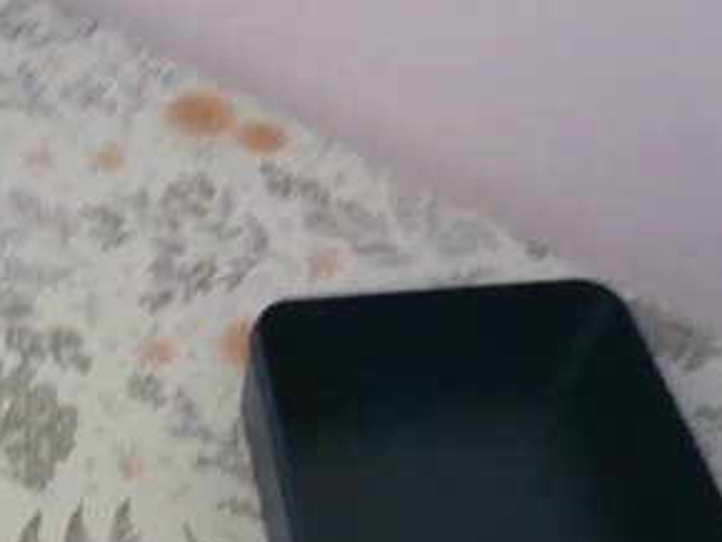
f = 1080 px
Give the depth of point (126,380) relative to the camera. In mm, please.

around 508 millimeters

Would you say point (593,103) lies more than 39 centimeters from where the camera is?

yes

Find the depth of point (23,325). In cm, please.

around 52.0 centimeters

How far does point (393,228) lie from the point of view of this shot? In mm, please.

around 609 millimeters

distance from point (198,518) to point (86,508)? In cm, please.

around 4.9 centimeters

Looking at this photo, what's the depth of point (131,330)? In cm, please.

around 53.0 centimeters

